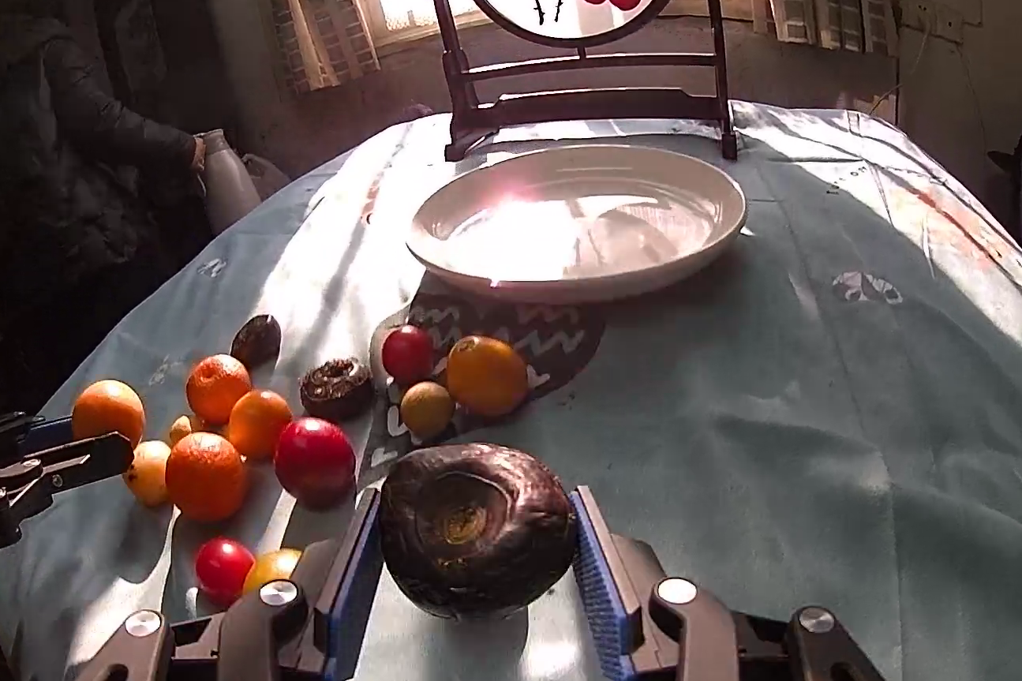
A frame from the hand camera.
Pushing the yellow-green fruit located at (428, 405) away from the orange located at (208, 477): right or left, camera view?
right
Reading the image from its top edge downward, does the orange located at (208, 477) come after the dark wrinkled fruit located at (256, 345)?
yes
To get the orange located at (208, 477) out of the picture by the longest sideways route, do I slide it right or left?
right
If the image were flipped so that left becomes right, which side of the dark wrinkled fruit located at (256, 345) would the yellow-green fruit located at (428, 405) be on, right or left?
left
